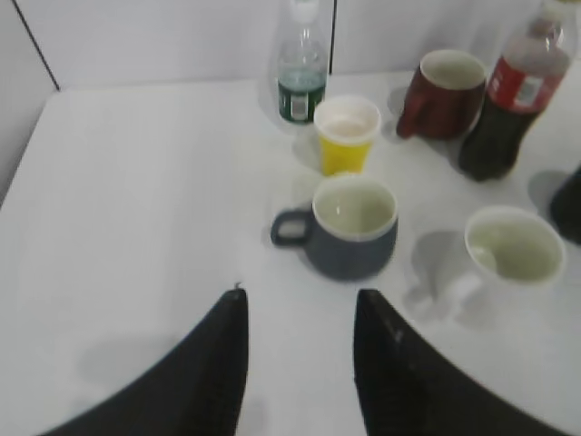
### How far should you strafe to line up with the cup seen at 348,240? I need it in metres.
right 0.045 m

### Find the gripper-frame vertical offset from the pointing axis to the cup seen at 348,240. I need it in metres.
down 0.092 m

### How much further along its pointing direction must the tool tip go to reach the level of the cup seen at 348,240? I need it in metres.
0.247 m

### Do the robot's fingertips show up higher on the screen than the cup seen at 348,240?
no

